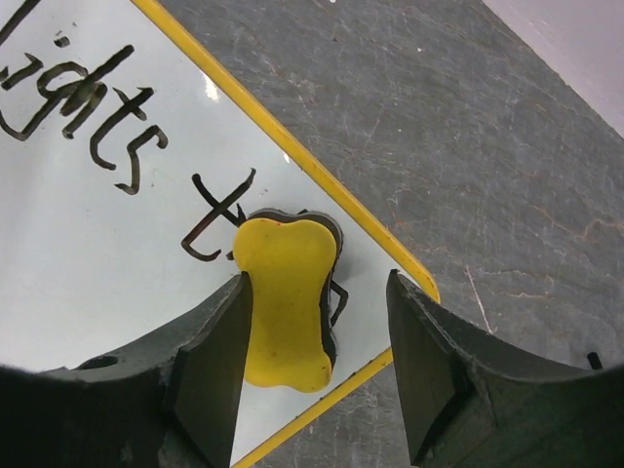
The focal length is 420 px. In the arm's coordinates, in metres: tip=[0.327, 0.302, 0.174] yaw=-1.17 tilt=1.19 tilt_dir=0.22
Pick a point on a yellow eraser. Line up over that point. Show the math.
Yellow eraser: pixel (283, 292)
Where the gripper would land: (320, 282)
Error right in the picture ≈ -0.011 m
Error up in the picture ≈ -0.003 m
Picture right, in the arm's axes = (cos(yaw), sin(yaw)) = (cos(-1.17), sin(-1.17)) = (0.390, -0.921)
Picture up, in the arm's axes = (-sin(yaw), cos(yaw)) = (0.921, 0.390)
Move = error right × picture right + error up × picture up = -0.011 × (0.390, -0.921) + (-0.003) × (0.921, 0.390) = (-0.007, 0.009) m
Goal = tip + move = (0.327, 0.302) + (-0.007, 0.009) = (0.320, 0.311) m
Distance to move = √((-0.007)² + 0.009²) = 0.011 m
Lined up before the move (within 0.02 m)? 0.011 < 0.02, so yes
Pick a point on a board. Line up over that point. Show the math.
Board: pixel (60, 244)
Where the gripper would land: (320, 282)
Error right in the picture ≈ -0.091 m
Error up in the picture ≈ 0.020 m
Picture right, in the arm's axes = (cos(yaw), sin(yaw)) = (cos(-1.17), sin(-1.17)) = (0.390, -0.921)
Picture up, in the arm's axes = (-sin(yaw), cos(yaw)) = (0.921, 0.390)
Move = error right × picture right + error up × picture up = -0.091 × (0.390, -0.921) + 0.020 × (0.921, 0.390) = (-0.017, 0.092) m
Goal = tip + move = (0.327, 0.302) + (-0.017, 0.092) = (0.310, 0.394) m
Distance to move = √((-0.017)² + 0.092²) = 0.094 m
Lined up before the move (within 0.02 m)? 0.094 ≥ 0.02, so no
